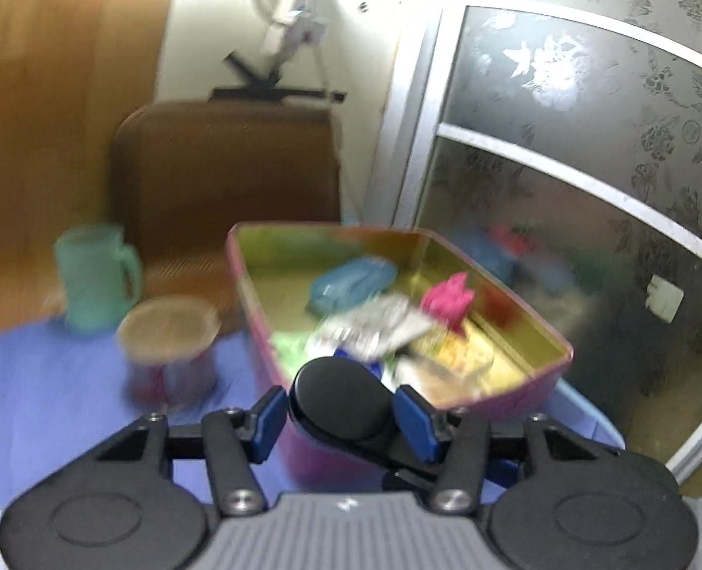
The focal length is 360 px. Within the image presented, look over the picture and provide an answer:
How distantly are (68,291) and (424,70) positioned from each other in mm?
637

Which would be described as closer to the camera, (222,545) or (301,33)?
(222,545)

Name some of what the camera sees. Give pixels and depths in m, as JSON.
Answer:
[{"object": "green jug", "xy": [92, 279], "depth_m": 0.292}, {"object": "pink tin", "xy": [506, 403], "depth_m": 0.269}, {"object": "round canister", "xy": [169, 346], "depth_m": 0.238}, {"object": "blurred silvery packet", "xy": [377, 327], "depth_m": 0.336}, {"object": "blue pouch", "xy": [353, 281], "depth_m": 0.419}, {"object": "brown chair", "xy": [224, 173], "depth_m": 0.429}]

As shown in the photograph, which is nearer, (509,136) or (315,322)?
(315,322)

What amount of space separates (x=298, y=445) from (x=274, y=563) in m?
0.17

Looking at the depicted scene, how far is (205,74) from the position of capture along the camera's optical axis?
0.37 metres

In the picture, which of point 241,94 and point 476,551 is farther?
point 241,94

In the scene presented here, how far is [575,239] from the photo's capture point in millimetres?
460

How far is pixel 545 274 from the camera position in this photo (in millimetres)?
510

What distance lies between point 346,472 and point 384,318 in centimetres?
16.7

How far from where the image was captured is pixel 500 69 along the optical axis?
1.561 ft

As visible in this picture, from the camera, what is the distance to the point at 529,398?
29.5cm

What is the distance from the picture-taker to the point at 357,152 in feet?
2.02

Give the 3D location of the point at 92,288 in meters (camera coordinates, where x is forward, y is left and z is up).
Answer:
(0.295, 0.263, 0.002)

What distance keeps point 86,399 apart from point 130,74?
13.86 inches

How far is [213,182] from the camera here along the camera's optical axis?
0.42m

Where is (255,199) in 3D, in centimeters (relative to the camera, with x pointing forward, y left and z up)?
(48.0, 13.2, 12.1)

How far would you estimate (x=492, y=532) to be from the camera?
0.148 feet
